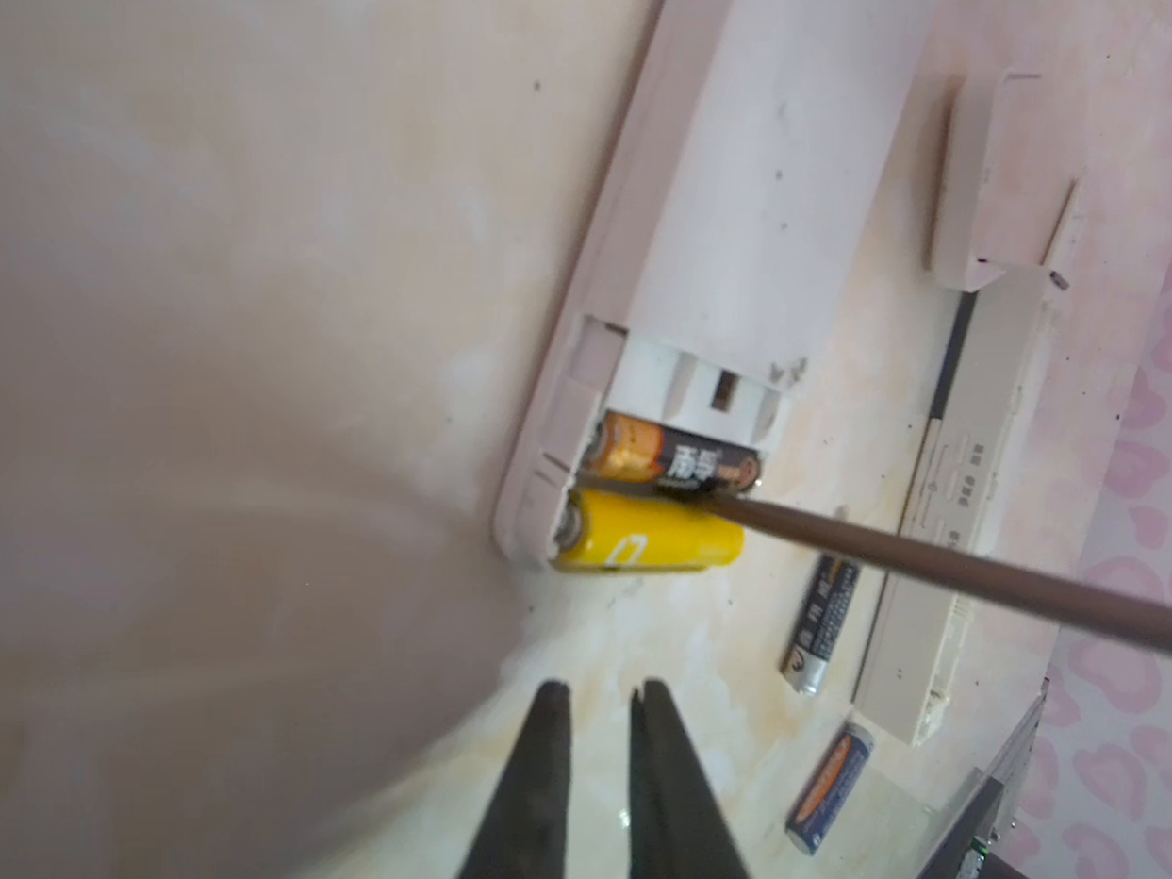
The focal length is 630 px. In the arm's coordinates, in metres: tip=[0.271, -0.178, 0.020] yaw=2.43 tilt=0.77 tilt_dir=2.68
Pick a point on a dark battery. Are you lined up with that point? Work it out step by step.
Dark battery: pixel (638, 449)
Spot straight below the gripper: (531, 666)
Gap right in the image ≈ 0.010 m
Gap up in the image ≈ 0.039 m
Image right, in the arm's axes = (cos(yaw), sin(yaw)) = (cos(2.43), sin(2.43)) = (-0.757, 0.653)
Image up, in the arm's axes = (-sin(yaw), cos(yaw)) = (-0.653, -0.757)
Move = gap right × image right + gap up × image up = 0.010 × (-0.757, 0.653) + 0.039 × (-0.653, -0.757) = (-0.033, -0.023) m
New position = tip + move = (0.271, -0.178) + (-0.033, -0.023) = (0.238, -0.201) m
Length of the move = √((-0.033)² + (-0.023)²) = 0.040 m
Lined up (within 0.02 m)? 0.040 ≥ 0.02, so no
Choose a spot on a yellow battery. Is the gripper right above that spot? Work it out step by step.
Yellow battery: pixel (619, 532)
Spot straight below the gripper: (531, 666)
Gap right in the image ≈ 0.007 m
Gap up in the image ≈ 0.027 m
Image right, in the arm's axes = (cos(yaw), sin(yaw)) = (cos(2.43), sin(2.43)) = (-0.757, 0.653)
Image up, in the arm's axes = (-sin(yaw), cos(yaw)) = (-0.653, -0.757)
Move = gap right × image right + gap up × image up = 0.007 × (-0.757, 0.653) + 0.027 × (-0.653, -0.757) = (-0.023, -0.016) m
New position = tip + move = (0.271, -0.178) + (-0.023, -0.016) = (0.248, -0.194) m
Length of the move = √((-0.023)² + (-0.016)²) = 0.028 m
Lined up (within 0.02 m)? 0.028 ≥ 0.02, so no
